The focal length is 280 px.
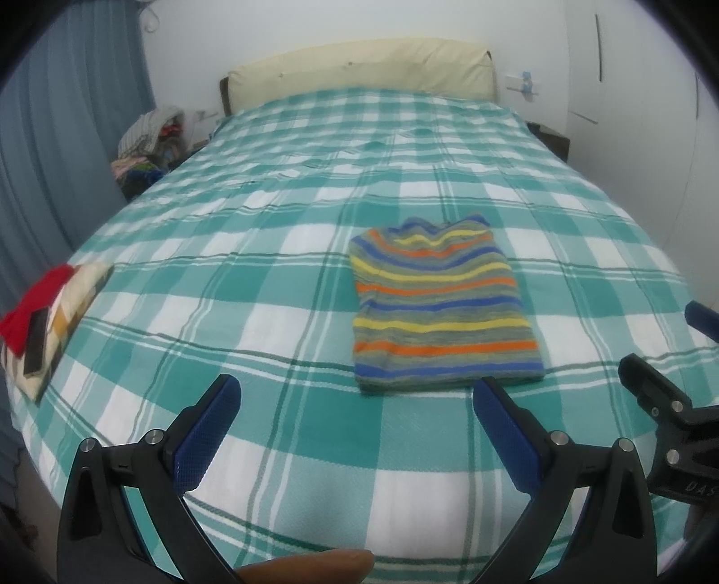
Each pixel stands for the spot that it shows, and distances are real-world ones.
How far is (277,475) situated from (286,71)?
1744mm

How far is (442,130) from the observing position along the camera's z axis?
90.3 cm

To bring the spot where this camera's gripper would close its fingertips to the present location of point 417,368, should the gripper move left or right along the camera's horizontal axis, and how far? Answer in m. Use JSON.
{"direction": "right", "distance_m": 0.053}

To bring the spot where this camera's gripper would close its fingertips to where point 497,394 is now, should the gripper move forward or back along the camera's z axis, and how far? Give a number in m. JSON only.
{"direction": "back", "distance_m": 0.041}

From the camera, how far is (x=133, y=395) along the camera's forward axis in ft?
0.786

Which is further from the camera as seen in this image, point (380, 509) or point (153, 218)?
point (153, 218)

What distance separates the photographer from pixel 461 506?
0.152 m

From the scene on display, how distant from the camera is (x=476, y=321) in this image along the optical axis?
9.80 inches

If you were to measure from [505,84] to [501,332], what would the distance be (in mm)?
1792

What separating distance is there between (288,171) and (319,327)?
548 mm

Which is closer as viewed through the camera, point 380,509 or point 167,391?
point 380,509

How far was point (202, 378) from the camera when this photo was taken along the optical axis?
25.7 cm

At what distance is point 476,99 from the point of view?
1.096 m

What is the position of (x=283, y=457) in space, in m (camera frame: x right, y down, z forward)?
(-0.059, 0.132, 0.198)

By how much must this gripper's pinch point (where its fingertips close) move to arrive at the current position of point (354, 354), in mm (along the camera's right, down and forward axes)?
(0, 12, 99)

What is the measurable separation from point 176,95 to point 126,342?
213.5 centimetres

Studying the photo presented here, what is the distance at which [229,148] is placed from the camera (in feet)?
3.667

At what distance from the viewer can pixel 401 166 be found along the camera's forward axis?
0.603 metres

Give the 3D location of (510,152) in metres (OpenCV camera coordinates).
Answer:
(0.482, -0.450, 0.675)

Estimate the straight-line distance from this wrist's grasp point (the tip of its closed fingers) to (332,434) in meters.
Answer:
0.114

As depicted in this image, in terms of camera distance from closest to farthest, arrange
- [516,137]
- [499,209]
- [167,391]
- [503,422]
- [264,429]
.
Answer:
[503,422]
[264,429]
[167,391]
[499,209]
[516,137]

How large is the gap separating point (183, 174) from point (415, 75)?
4.112 ft

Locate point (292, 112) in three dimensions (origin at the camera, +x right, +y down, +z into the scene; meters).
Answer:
(-0.318, -0.941, 1.157)

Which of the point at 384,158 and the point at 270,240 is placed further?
the point at 384,158

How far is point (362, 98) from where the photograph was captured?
111.7cm

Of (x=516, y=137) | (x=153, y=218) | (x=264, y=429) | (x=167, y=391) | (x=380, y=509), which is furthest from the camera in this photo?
(x=516, y=137)

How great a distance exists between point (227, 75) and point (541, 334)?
82.35 inches
